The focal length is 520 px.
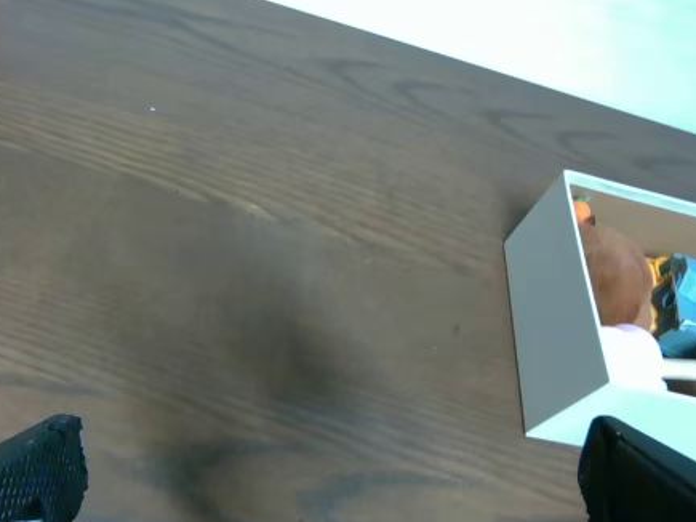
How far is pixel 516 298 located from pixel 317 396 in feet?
0.647

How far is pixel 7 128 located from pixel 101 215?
0.127 metres

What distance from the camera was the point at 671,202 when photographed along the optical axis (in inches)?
17.36

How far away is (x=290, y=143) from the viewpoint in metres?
0.510

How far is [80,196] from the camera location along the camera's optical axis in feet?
1.355

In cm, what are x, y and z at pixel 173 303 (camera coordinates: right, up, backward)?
(-13.0, -3.2, -38.1)

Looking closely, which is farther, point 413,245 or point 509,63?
point 509,63

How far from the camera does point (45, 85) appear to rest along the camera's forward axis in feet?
1.551

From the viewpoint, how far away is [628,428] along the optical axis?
0.087 meters

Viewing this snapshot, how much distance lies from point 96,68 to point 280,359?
1.165 feet

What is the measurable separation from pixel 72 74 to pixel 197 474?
39.8 cm

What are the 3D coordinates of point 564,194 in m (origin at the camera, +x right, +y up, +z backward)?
(0.168, 0.052, -0.413)

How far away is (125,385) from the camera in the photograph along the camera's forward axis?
0.339m

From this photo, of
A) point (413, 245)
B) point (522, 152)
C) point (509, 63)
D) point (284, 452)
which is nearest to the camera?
point (284, 452)

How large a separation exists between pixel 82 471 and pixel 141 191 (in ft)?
1.226

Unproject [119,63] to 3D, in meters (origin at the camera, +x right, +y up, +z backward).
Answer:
(-0.233, 0.201, -0.515)

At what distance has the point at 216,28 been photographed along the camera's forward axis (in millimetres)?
589

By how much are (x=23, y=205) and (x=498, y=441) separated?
1.331 feet

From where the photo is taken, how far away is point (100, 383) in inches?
13.19

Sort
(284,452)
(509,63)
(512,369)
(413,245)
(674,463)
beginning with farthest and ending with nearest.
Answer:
1. (509,63)
2. (413,245)
3. (512,369)
4. (284,452)
5. (674,463)

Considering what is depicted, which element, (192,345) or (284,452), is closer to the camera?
(284,452)

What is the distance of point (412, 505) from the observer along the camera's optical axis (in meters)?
0.344

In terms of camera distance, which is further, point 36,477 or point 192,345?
point 192,345
